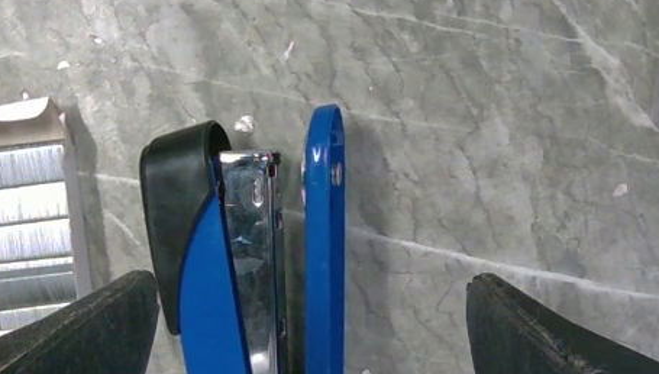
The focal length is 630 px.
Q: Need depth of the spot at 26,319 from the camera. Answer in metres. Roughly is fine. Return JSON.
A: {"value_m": 0.22}
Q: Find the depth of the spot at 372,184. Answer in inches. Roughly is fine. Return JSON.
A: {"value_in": 9}
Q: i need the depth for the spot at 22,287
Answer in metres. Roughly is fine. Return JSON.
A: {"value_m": 0.21}
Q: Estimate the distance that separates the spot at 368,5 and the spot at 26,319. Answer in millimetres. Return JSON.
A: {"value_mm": 160}
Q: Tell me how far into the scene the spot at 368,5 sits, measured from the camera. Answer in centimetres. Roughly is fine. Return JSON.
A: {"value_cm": 22}
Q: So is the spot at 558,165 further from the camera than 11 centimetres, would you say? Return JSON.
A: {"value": true}
